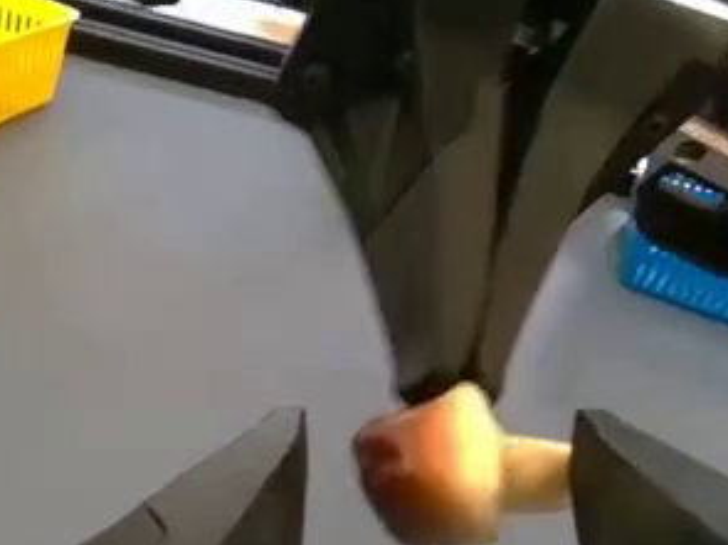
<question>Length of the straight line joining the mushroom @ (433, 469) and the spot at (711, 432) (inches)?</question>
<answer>roughly 12.8 in</answer>
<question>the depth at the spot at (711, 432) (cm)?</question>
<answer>roughly 37.8 cm</answer>
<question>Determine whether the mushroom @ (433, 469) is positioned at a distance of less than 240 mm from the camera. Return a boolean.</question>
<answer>true</answer>
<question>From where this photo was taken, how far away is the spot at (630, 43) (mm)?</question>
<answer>roughly 134 mm</answer>
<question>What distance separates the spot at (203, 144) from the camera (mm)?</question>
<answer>roughly 497 mm</answer>
